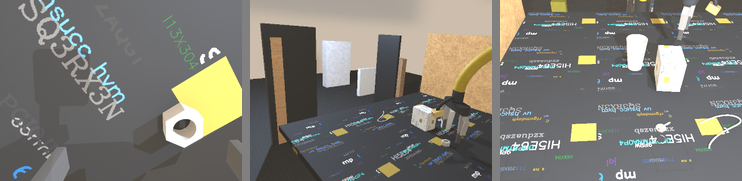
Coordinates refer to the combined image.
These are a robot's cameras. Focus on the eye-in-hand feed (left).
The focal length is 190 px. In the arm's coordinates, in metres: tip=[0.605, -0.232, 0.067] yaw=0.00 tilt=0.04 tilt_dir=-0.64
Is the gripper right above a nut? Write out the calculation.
Nut: pixel (186, 133)
Spot straight below the gripper: (141, 109)
Gap right in the picture ≈ 0.040 m
Gap up in the picture ≈ -0.022 m
Picture right, in the arm's axes = (cos(yaw), sin(yaw)) = (cos(0.00), sin(0.00)) = (1.000, 0.000)
Picture up, in the arm's axes = (-sin(yaw), cos(yaw)) = (0.000, 1.000)
Move = gap right × picture right + gap up × picture up = 0.040 × (1.000, 0.000) + (-0.022) × (0.000, 1.000) = (0.040, -0.022) m
Target = tip + move = (0.605, -0.232) + (0.040, -0.022) = (0.645, -0.254) m
Distance to move = √(0.040² + (-0.022)²) = 0.046 m
Lined up (within 0.02 m)? 0.046 ≥ 0.02, so no
